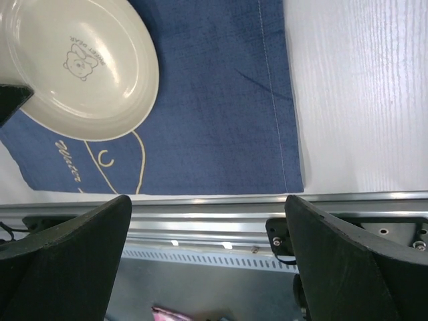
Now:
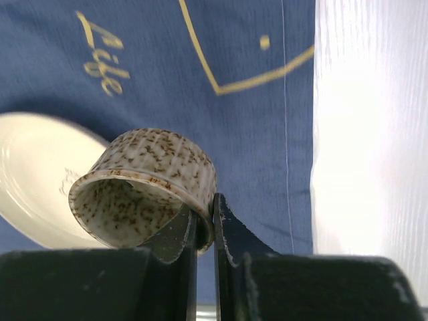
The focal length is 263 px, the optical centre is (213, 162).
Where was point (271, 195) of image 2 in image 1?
[247, 39]
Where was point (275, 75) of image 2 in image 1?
out of view
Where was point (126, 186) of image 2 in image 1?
out of view
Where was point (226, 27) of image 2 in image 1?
out of view
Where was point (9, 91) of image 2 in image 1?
out of view
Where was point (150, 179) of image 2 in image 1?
out of view
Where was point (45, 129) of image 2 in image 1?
out of view
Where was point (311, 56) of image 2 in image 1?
out of view
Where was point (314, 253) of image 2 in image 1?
[298, 118]
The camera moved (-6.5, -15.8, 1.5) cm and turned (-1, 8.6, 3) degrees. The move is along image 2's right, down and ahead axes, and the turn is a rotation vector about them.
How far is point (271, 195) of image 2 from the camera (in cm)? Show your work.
In image 1: (247, 39)
Lens distortion: small
With the camera's turn undone = (247, 39) rotated by (1, -8.6, -3) degrees = (201, 34)
Parallax in y = 34 − 195 = -161 px
Pixels from centre = 34 − 162 = -128 px
Depth = (focal length × move down − pixels from centre × move ahead) ÷ parallax = (263 × (-15.8) − (-128) × 1.5) ÷ (-161) = (-4155.4 − (-192)) ÷ (-161) = -3963.4 ÷ (-161) = 24.6 cm
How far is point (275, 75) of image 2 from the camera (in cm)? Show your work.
In image 1: out of view, so can't triangulate
Depth by eye ≈ 18.6 cm
